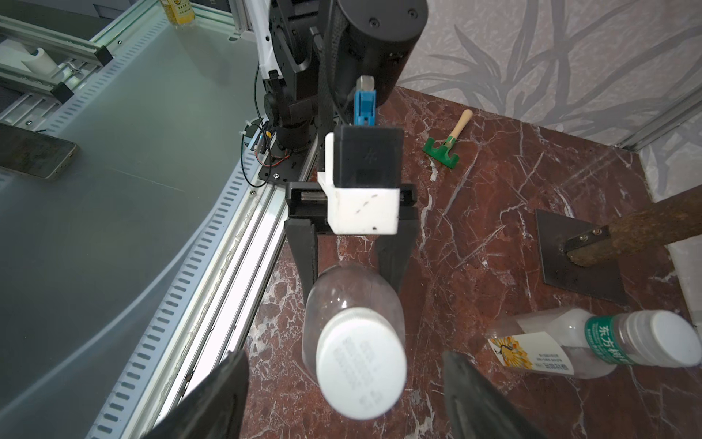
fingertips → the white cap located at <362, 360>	0.013 m
